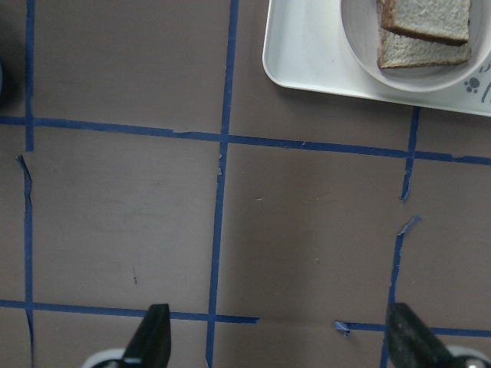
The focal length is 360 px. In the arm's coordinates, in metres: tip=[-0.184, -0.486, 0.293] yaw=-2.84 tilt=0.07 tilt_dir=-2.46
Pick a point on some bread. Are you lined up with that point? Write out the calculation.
Bread: pixel (437, 21)
Where the gripper would land: (243, 210)
Gap right in the picture ≈ 0.221 m
Gap up in the picture ≈ 0.217 m
Picture right, in the arm's axes = (cos(yaw), sin(yaw)) = (cos(-2.84), sin(-2.84)) = (-0.955, -0.297)
Picture up, in the arm's axes = (-sin(yaw), cos(yaw)) = (0.297, -0.955)
Move = gap right * picture right + gap up * picture up = 0.221 * (-0.955, -0.297) + 0.217 * (0.297, -0.955) = (-0.147, -0.273) m
New position = tip + move = (-0.184, -0.486) + (-0.147, -0.273) = (-0.331, -0.759) m
Length of the move = sqrt((-0.147)^2 + (-0.273)^2) = 0.310 m
Lined up (within 0.02 m)? 0.310 >= 0.02, so no
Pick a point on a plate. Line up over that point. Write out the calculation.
Plate: pixel (358, 13)
Where the gripper would land: (243, 210)
Gap right in the picture ≈ 0.145 m
Gap up in the picture ≈ 0.241 m
Picture right, in the arm's axes = (cos(yaw), sin(yaw)) = (cos(-2.84), sin(-2.84)) = (-0.955, -0.297)
Picture up, in the arm's axes = (-sin(yaw), cos(yaw)) = (0.297, -0.955)
Move = gap right * picture right + gap up * picture up = 0.145 * (-0.955, -0.297) + 0.241 * (0.297, -0.955) = (-0.067, -0.273) m
New position = tip + move = (-0.184, -0.486) + (-0.067, -0.273) = (-0.251, -0.759) m
Length of the move = sqrt((-0.067)^2 + (-0.273)^2) = 0.281 m
Already lined up (within 0.02 m)? 0.281 >= 0.02, so no
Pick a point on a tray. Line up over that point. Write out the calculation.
Tray: pixel (308, 57)
Where the gripper would land: (243, 210)
Gap right in the picture ≈ 0.082 m
Gap up in the picture ≈ 0.189 m
Picture right, in the arm's axes = (cos(yaw), sin(yaw)) = (cos(-2.84), sin(-2.84)) = (-0.955, -0.297)
Picture up, in the arm's axes = (-sin(yaw), cos(yaw)) = (0.297, -0.955)
Move = gap right * picture right + gap up * picture up = 0.082 * (-0.955, -0.297) + 0.189 * (0.297, -0.955) = (-0.022, -0.205) m
New position = tip + move = (-0.184, -0.486) + (-0.022, -0.205) = (-0.206, -0.691) m
Length of the move = sqrt((-0.022)^2 + (-0.205)^2) = 0.206 m
Already lined up (within 0.02 m)? 0.206 >= 0.02, so no
